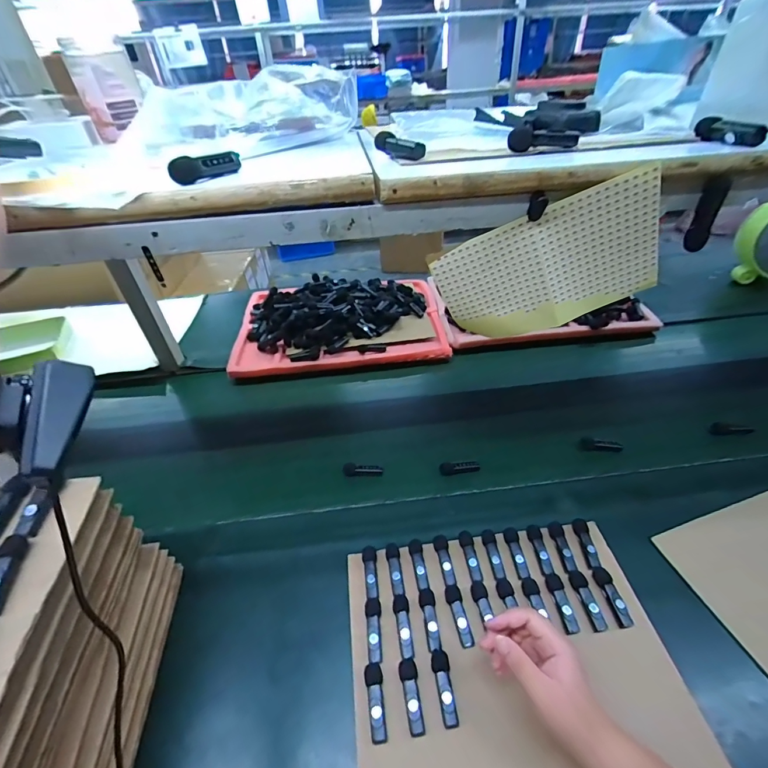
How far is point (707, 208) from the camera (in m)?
0.34
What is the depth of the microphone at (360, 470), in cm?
64.1
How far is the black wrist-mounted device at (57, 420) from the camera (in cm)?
22.8
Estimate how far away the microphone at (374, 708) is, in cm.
40.5
